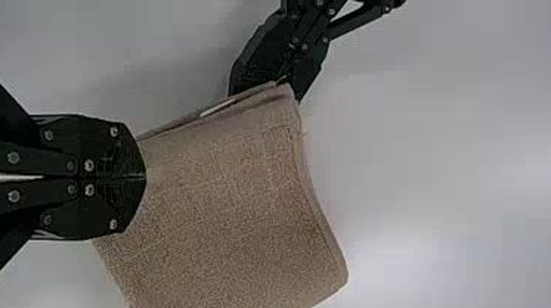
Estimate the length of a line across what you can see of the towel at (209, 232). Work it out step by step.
Real size ≈ 15.7 cm
Endpoints: (111, 271), (313, 192)
Size in pixels = √((313 - 111)² + (271 - 192)²) = 217 px
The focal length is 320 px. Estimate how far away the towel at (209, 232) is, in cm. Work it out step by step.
Depth = focal length · real size / size in pixels = 320 · 15.7 / 217 = 23.2 cm
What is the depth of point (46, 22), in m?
0.223
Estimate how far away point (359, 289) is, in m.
0.340
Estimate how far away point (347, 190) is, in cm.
31.9
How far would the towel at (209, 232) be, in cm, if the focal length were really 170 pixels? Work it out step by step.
Depth = focal length · real size / size in pixels = 170 · 15.7 / 217 = 12.3 cm
